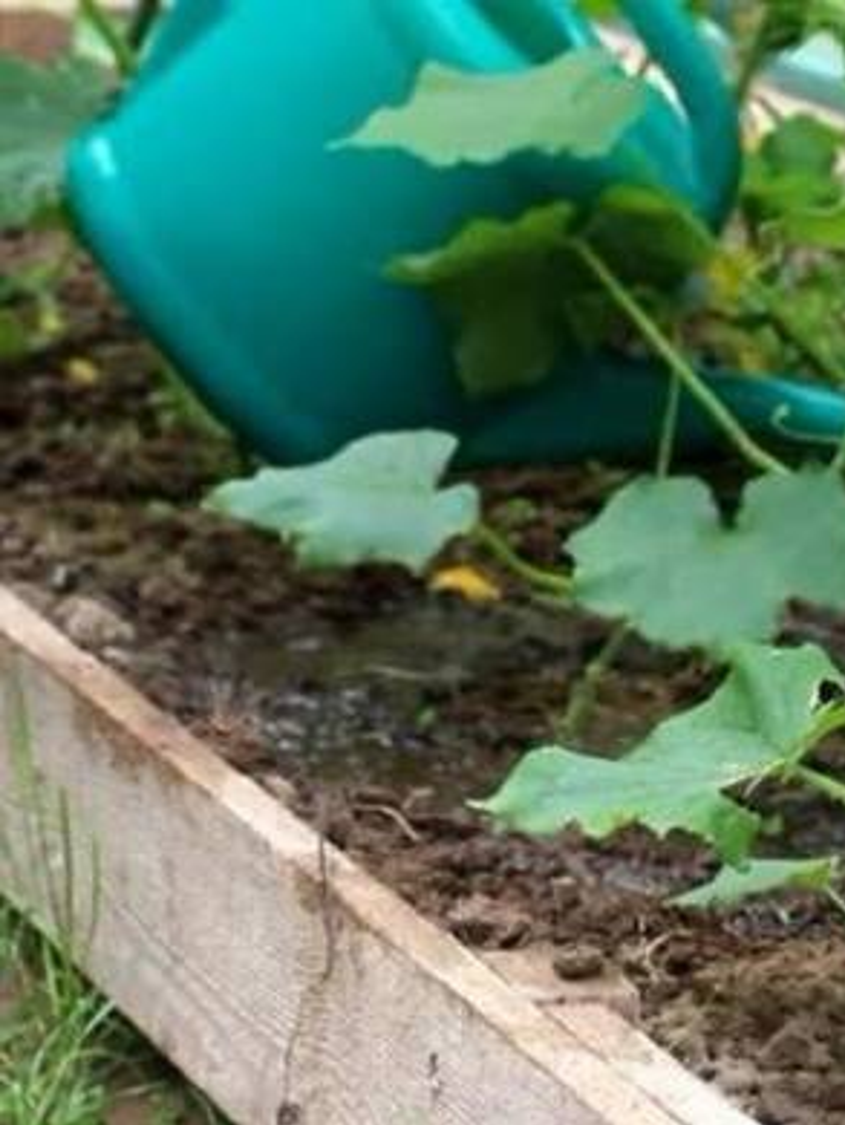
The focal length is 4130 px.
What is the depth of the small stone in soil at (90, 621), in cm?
240.6
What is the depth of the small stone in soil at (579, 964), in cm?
190.6
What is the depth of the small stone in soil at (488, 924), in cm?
196.0
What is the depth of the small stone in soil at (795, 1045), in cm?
182.2
